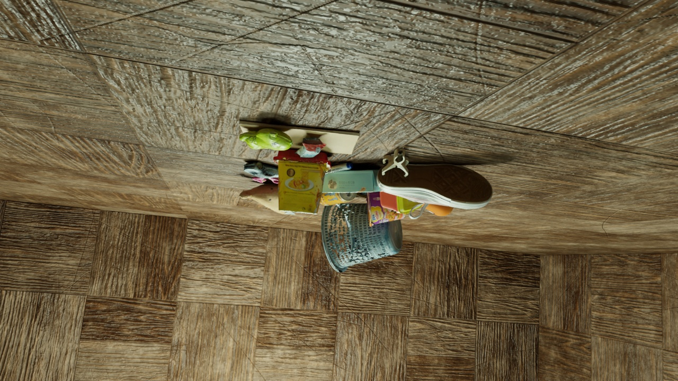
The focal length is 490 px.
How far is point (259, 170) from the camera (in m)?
1.166
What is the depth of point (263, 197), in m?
1.396
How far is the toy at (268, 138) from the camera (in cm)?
84.5
